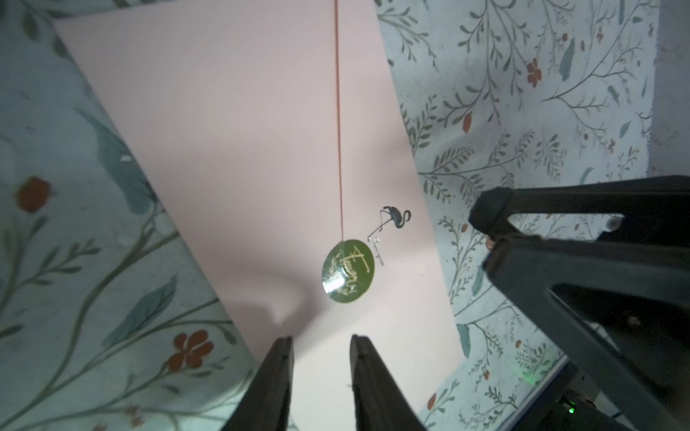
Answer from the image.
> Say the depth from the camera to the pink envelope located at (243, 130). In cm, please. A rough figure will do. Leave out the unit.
8
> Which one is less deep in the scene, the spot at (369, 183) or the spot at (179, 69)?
spot at (179, 69)
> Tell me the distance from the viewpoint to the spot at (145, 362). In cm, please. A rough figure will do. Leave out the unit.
8
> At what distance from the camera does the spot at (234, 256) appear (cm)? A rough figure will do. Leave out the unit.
9
